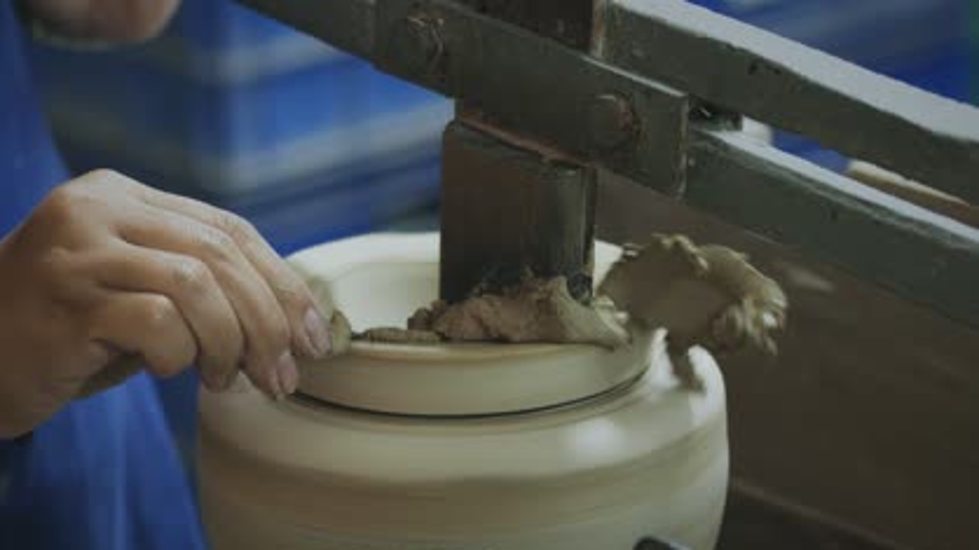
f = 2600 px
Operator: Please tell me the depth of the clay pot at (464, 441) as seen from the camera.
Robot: I'd estimate 100.9 centimeters.
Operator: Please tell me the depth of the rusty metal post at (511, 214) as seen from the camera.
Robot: I'd estimate 105.4 centimeters.
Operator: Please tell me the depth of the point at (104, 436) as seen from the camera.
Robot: I'd estimate 131.4 centimeters.
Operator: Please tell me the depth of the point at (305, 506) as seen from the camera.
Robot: I'd estimate 101.6 centimeters.
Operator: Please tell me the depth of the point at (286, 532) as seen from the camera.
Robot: I'd estimate 102.1 centimeters.
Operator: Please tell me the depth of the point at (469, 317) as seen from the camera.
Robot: I'd estimate 103.4 centimeters.
